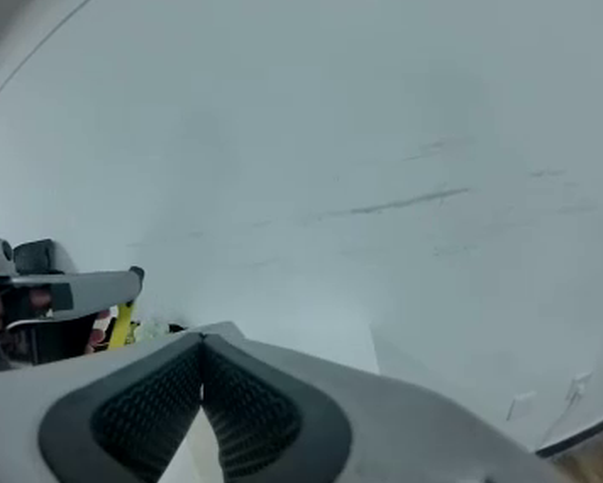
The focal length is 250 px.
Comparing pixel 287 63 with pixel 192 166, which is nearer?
pixel 287 63

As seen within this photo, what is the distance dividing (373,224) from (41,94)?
1.469 metres

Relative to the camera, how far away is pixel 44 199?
0.758 meters

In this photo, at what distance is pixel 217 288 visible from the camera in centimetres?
74.4

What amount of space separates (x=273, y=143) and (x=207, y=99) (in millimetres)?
238

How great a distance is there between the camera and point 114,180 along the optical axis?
2.317 ft

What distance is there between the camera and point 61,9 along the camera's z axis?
0.534 metres

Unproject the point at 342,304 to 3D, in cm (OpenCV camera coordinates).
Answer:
(11.3, 16.5, 71.1)

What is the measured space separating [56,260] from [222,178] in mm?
941

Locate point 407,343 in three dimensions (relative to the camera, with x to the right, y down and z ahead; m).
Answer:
(0.296, 0.273, 0.715)

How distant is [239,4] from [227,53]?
164 mm

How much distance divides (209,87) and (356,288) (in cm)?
68.5

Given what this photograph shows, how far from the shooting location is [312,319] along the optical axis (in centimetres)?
72.9

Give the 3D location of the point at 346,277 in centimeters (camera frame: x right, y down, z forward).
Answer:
(11.7, 9.1, 69.6)

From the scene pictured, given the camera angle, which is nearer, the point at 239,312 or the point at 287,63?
the point at 287,63

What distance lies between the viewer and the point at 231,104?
0.624m

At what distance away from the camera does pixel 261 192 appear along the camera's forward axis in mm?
670

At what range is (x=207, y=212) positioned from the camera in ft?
2.290

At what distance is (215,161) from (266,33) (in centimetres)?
39.2

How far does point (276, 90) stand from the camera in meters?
0.608
